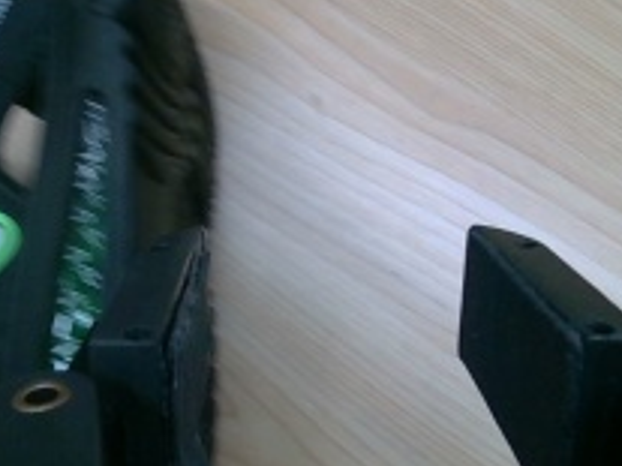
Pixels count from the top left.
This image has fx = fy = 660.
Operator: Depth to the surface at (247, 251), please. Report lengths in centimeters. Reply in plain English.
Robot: Around 20.8 cm.
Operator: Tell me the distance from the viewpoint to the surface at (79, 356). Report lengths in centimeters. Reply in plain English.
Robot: Estimated at 11.8 cm.
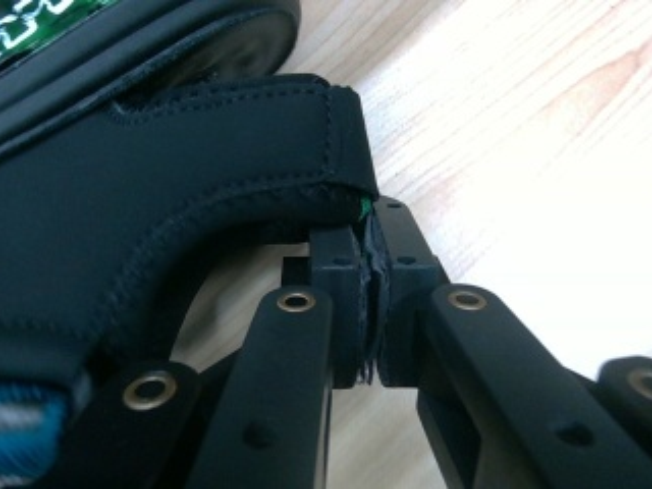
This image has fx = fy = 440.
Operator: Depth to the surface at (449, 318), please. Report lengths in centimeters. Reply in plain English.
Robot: Around 7.3 cm.
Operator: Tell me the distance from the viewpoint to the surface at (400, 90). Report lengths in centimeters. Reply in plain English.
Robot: Estimated at 14.1 cm.
